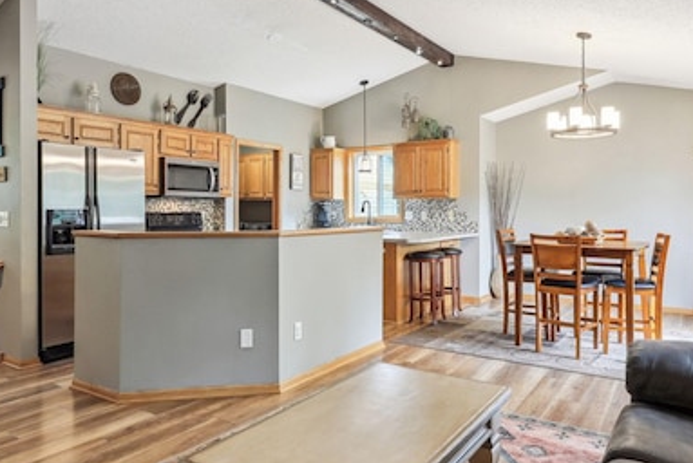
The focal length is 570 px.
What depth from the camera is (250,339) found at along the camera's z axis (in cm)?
370

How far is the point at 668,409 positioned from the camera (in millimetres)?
2144

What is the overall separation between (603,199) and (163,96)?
524cm

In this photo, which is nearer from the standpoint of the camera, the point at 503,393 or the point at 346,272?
the point at 503,393

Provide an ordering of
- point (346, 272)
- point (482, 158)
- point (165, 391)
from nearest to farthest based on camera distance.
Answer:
point (165, 391)
point (346, 272)
point (482, 158)

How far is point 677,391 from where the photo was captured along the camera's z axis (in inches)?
83.3

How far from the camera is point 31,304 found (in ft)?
14.3

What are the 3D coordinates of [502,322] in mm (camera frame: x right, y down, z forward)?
(1594, 923, 5865)

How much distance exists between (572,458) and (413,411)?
114 centimetres

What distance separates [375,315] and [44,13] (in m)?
3.68

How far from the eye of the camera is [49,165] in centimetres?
442

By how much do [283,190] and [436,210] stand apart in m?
2.06

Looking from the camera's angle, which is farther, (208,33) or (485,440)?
(208,33)

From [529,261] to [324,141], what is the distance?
126 inches

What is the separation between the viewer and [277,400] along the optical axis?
361cm

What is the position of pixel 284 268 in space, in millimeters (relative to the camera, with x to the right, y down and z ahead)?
(-396, 234, 3710)

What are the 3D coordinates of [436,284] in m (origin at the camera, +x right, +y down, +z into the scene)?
(0.94, 0.54, 5.94)

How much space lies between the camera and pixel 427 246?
6.18 metres

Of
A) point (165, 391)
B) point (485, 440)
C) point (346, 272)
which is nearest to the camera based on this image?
point (485, 440)

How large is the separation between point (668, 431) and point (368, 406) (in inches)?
40.4

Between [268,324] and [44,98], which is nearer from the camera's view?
[268,324]

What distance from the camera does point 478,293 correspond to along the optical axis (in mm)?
7029

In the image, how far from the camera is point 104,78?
5.62 m
